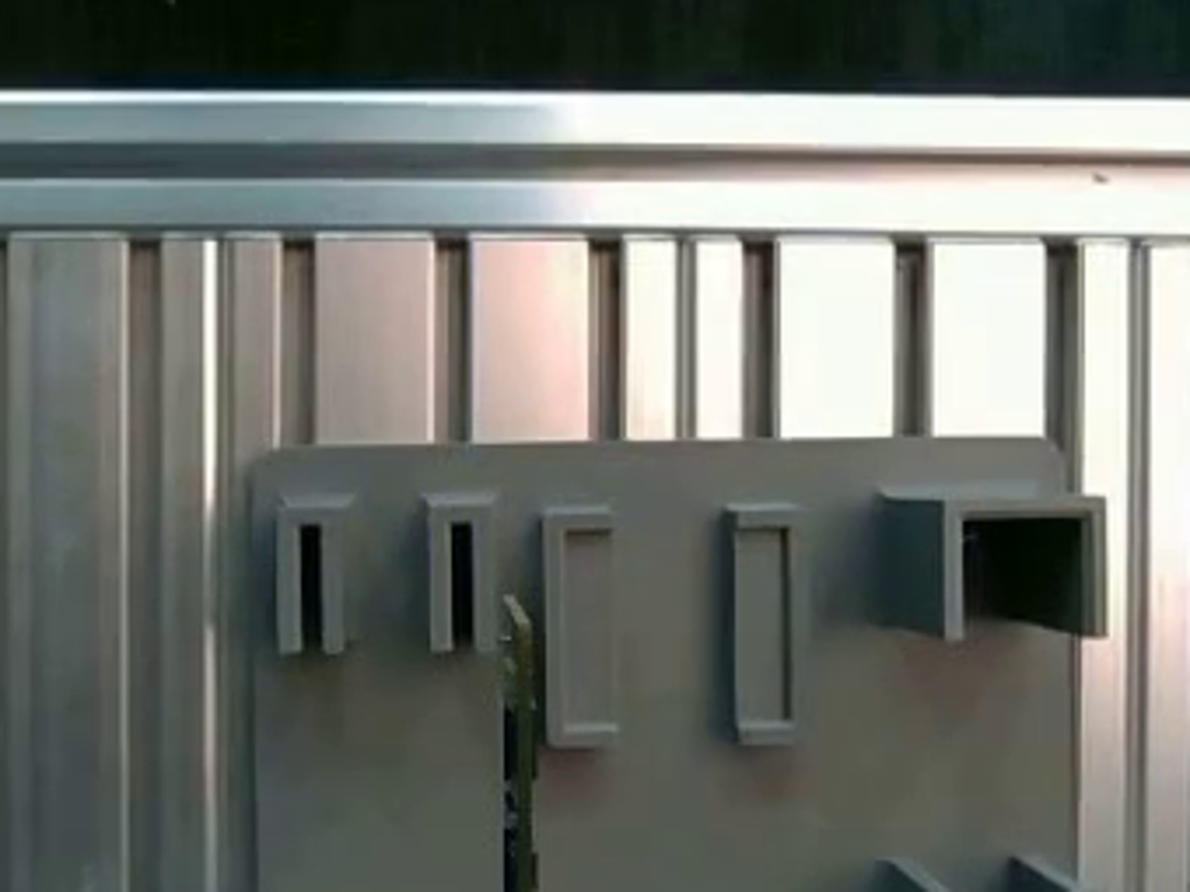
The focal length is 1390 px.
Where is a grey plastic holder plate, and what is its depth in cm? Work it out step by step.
Pixel: (757, 743)
Edges: (255, 799), (1071, 820)
Apparent size = √((1071 − 255)² + (820 − 799)²) = 816 px
Real size ≈ 20.8 cm
Depth = focal length × real size / apparent size = 1390 × 20.8 / 816 = 35.4 cm
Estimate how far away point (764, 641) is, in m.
0.34
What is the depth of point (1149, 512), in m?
0.36
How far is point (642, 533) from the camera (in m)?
0.35
